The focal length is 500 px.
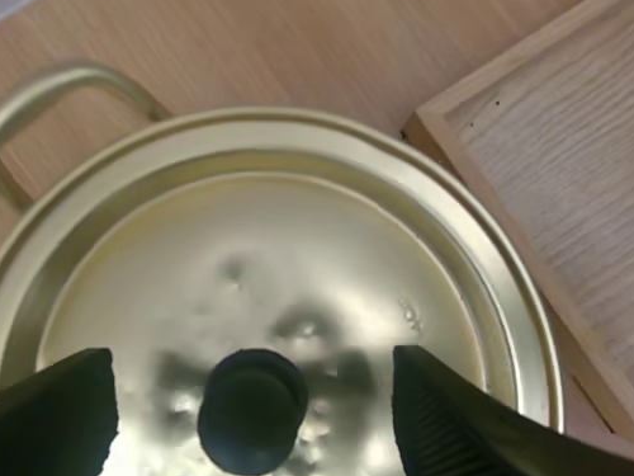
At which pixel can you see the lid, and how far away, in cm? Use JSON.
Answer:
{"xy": [310, 244], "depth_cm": 14.7}

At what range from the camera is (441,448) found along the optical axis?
0.085 metres

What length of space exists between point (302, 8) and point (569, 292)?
174mm

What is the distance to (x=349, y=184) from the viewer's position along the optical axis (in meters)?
0.151

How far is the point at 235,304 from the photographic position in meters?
0.141

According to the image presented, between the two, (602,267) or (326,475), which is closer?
(326,475)

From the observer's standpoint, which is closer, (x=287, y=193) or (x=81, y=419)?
(x=81, y=419)

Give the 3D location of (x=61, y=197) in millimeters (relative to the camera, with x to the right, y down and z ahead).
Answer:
(-74, -12, 141)

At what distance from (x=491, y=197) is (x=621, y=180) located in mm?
66

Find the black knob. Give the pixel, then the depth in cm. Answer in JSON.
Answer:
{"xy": [252, 411], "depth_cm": 11.1}

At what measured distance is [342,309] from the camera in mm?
143

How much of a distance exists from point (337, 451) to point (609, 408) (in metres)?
0.130

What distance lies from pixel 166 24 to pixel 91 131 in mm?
60

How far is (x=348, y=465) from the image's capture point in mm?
136

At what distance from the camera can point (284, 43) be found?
22.8 centimetres

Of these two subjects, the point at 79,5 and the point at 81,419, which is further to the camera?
the point at 79,5

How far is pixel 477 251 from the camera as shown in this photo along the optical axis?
0.146 metres

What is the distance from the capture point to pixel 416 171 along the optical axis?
0.481 feet

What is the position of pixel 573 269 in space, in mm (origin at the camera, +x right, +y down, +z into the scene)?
(109, 14, 211)
